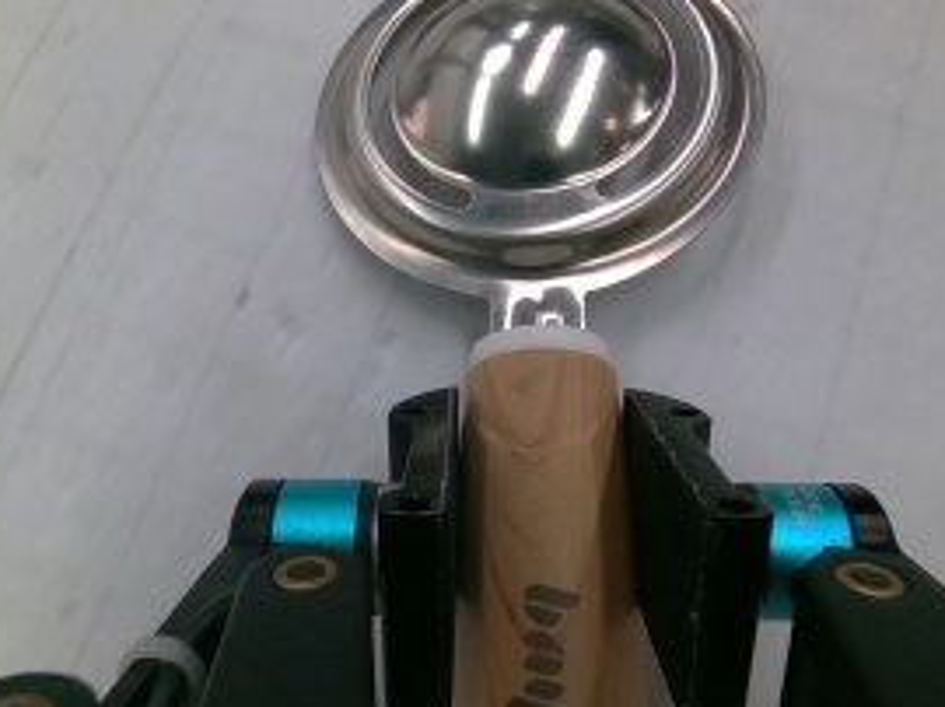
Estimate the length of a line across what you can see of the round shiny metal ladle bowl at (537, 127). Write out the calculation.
Actual size ~ 6.2 cm
Opposite edges: (320, 162), (747, 162)
Size in pixels = 747 - 320 = 427 px
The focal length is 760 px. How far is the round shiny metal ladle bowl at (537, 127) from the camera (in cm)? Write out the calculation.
Depth = focal length * actual size / size in pixels = 760 * 6.2 / 427 = 11.0 cm
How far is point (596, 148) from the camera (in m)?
0.11
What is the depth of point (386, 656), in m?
0.07
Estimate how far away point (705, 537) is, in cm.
6.7
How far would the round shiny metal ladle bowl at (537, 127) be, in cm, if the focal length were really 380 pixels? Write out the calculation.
Depth = focal length * actual size / size in pixels = 380 * 6.2 / 427 = 5.5 cm
